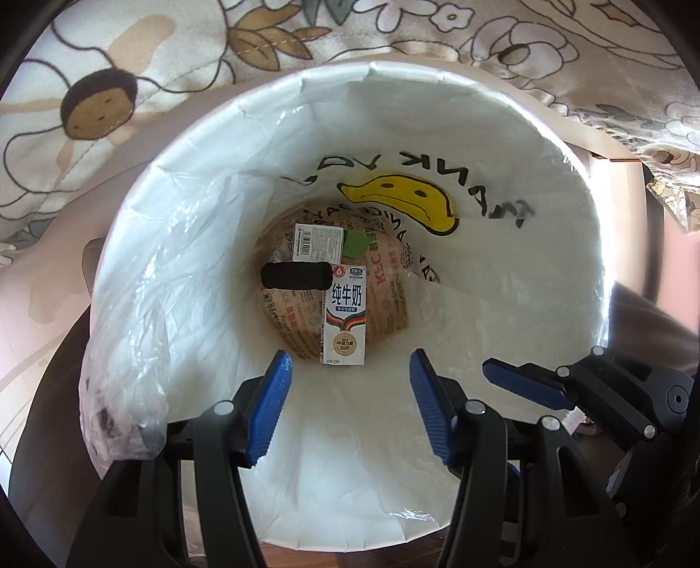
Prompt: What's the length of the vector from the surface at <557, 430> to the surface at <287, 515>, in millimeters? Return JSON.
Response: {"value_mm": 150}

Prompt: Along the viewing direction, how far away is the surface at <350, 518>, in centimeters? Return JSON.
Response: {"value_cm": 13.0}

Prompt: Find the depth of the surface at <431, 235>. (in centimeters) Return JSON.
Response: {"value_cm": 23.9}

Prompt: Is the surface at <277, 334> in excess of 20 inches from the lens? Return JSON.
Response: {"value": false}

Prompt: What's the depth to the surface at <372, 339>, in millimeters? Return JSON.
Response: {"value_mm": 336}

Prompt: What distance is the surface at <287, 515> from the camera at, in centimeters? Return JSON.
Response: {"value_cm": 11.5}

